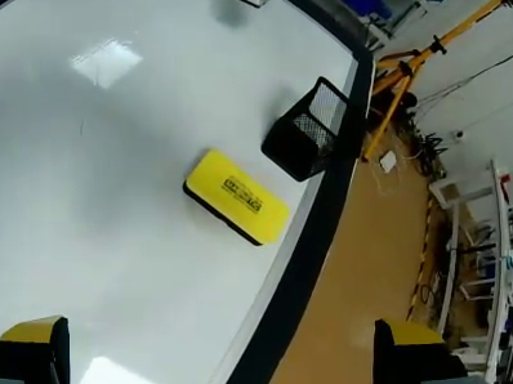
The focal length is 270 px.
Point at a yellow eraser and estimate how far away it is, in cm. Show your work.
Pixel: (222, 187)
Endpoints: (196, 167), (280, 231)
Size in the image = sqrt((280 - 196)**2 + (231 - 167)**2) = 106 px
Real size ~ 10.9 cm
Distance from the camera = focal length * real size / size in the image = 270 * 10.9 / 106 = 27.8 cm
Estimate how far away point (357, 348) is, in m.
1.25
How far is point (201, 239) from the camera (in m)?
0.28
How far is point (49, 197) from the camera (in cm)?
22.7
